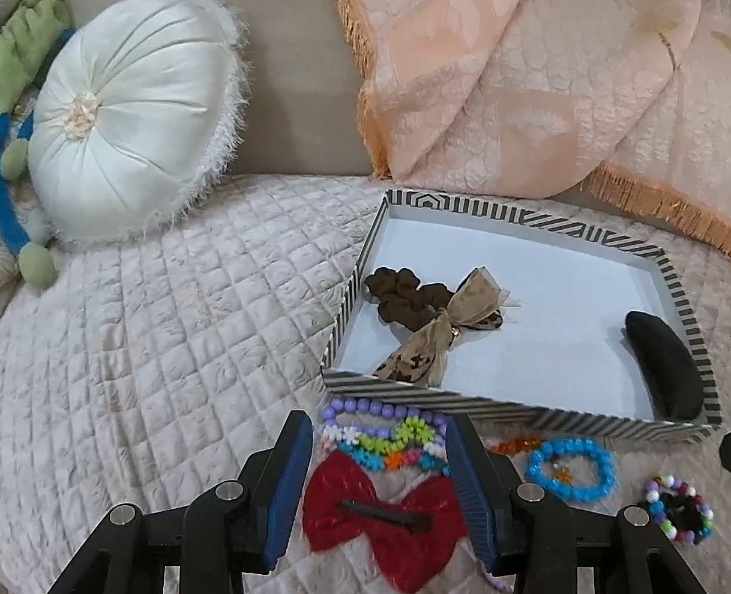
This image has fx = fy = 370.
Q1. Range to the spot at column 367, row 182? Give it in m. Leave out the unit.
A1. 0.486

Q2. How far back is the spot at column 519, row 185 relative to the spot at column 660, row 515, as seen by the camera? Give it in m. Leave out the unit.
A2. 0.266

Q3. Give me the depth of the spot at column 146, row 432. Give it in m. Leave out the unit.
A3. 0.239

